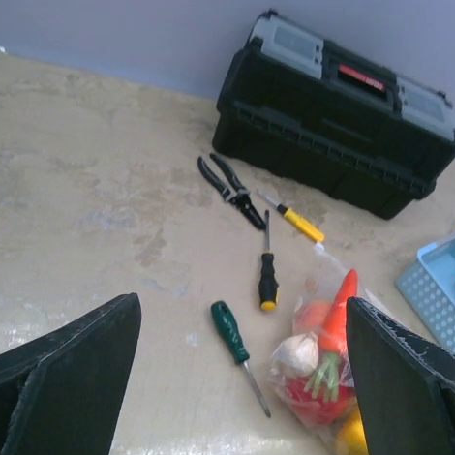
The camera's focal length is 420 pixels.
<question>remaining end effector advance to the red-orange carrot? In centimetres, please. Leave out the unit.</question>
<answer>16.0</answer>
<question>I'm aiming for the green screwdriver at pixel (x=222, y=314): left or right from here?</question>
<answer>left</answer>
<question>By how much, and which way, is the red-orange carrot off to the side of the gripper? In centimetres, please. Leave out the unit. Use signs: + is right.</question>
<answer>9.1</answer>
